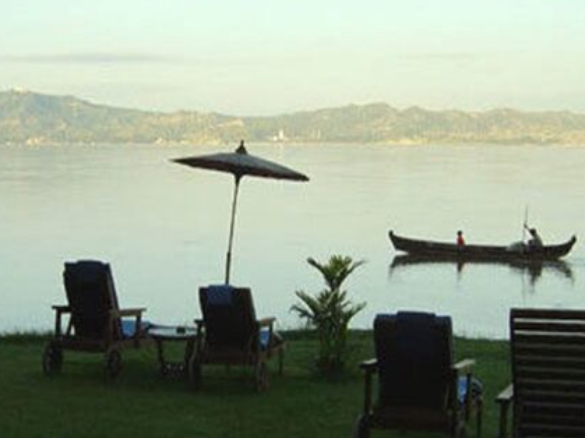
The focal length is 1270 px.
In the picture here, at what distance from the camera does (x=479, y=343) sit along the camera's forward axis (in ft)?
52.3

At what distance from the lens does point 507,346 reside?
15.5 m

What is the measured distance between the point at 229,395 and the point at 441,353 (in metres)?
3.32

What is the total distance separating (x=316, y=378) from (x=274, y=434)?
3.02 meters

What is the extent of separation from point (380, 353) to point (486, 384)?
13.5 feet

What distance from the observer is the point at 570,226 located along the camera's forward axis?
73329 millimetres

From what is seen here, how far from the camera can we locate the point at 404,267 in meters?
50.9

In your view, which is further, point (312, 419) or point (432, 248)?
point (432, 248)

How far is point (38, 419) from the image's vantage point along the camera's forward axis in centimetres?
960

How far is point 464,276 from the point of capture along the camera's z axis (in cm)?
4925

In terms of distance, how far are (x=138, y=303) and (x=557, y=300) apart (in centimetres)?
1500

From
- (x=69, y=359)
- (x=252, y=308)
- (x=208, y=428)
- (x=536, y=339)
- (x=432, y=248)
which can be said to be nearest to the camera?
(x=536, y=339)

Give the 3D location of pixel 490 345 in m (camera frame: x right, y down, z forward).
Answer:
(2.45, 1.56, 15.77)

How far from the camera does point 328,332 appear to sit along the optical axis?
41.7 feet

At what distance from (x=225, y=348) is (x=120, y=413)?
1742 millimetres

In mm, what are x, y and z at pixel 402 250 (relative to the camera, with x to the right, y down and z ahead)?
(4718, 1344, 54486)

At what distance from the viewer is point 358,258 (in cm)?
5393

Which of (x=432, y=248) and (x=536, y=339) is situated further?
(x=432, y=248)

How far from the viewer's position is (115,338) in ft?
39.5

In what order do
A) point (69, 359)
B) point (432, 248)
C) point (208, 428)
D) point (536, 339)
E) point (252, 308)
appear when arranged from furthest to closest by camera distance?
point (432, 248) → point (69, 359) → point (252, 308) → point (208, 428) → point (536, 339)

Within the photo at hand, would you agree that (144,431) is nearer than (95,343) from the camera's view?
Yes

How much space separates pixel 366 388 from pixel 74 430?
218 cm

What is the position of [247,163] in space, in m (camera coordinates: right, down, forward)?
(-0.47, -0.58, 13.41)
